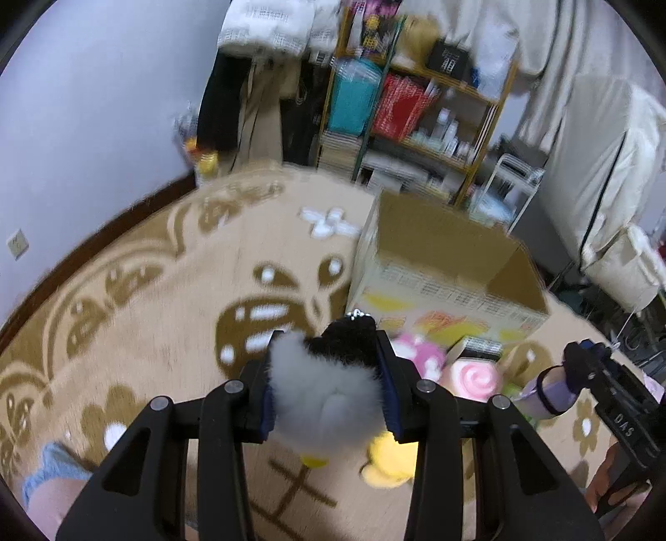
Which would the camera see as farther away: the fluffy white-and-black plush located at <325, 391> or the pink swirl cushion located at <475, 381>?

The pink swirl cushion is further away.

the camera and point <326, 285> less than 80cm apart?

yes

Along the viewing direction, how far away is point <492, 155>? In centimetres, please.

Approximately 75cm.

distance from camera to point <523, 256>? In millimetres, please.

Estimated at 308mm.

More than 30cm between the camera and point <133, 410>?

no

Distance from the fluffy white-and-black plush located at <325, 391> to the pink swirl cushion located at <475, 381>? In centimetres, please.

Just about 21cm.

